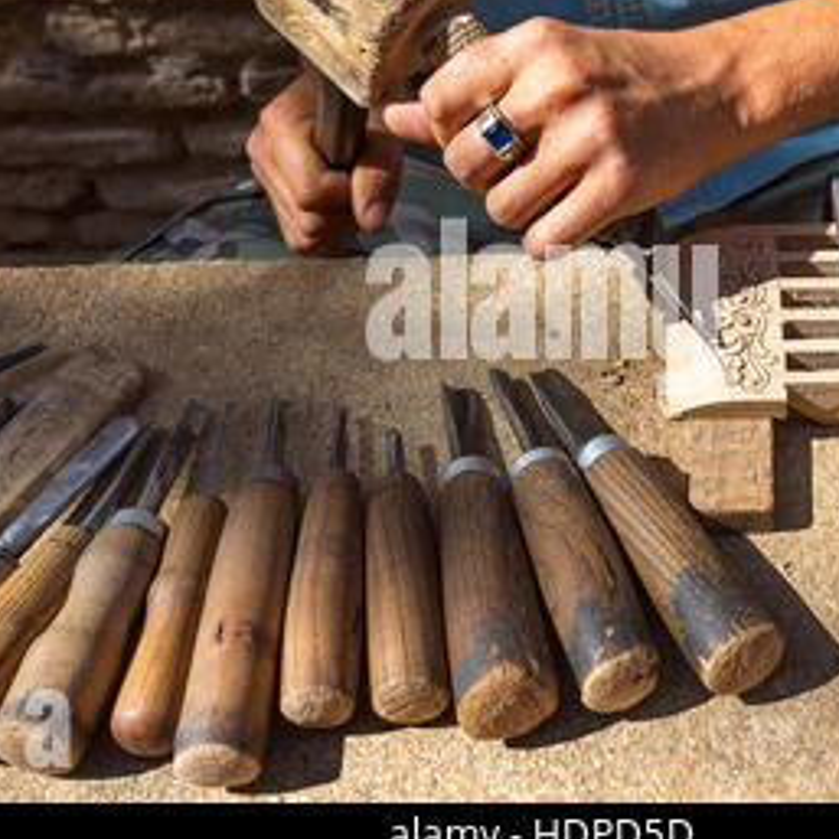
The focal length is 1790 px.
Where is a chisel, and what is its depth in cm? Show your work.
Pixel: (239, 628)
Endpoints: (213, 785), (279, 403)
Size in pixels = √((279 - 213)² + (785 - 403)²) = 388 px
Real size ≈ 16.0 cm
Depth = focal length × real size / size in pixels = 1790 × 16.0 / 388 = 73.8 cm
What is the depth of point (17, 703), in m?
0.72
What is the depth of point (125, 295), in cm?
98.5
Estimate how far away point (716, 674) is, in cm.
72.6
